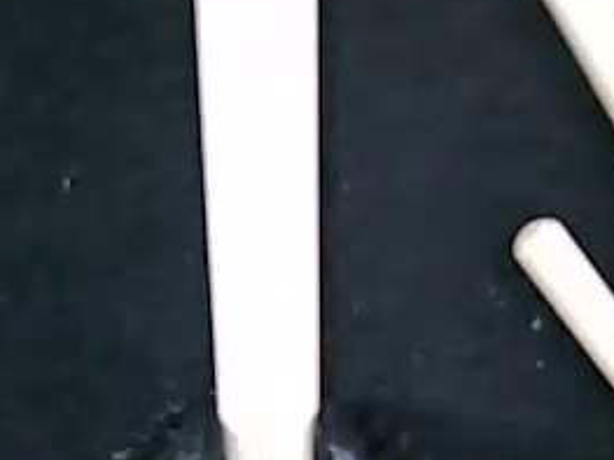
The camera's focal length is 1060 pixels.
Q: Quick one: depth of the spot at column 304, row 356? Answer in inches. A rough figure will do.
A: 5 in.
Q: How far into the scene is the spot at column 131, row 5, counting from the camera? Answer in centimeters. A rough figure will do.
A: 10 cm.
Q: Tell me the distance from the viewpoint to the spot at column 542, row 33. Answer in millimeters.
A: 105 mm.
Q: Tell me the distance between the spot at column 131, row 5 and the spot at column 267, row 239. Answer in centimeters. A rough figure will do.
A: 3 cm.
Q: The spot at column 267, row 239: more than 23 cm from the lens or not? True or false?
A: False.
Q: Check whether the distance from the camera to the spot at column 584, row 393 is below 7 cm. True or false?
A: False.
